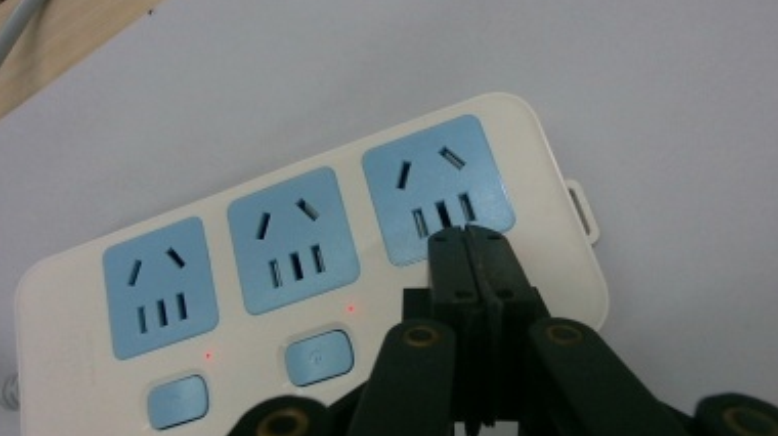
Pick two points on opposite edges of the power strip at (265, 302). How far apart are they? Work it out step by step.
Physical span ≈ 16.3 cm
Edges: (22, 383), (569, 201)
Span in the image = √((569 − 22)² + (383 − 201)²) = 576 px
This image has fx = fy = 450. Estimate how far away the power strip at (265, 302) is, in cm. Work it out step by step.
Distance = focal length × physical span ÷ span in the image = 450 × 16.3 ÷ 576 = 12.7 cm
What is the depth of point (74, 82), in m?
0.19
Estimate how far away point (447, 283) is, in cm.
8.1
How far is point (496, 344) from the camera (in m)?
0.08
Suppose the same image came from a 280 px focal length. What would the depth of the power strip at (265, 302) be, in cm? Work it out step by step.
Distance = focal length × physical span ÷ span in the image = 280 × 16.3 ÷ 576 = 7.9 cm
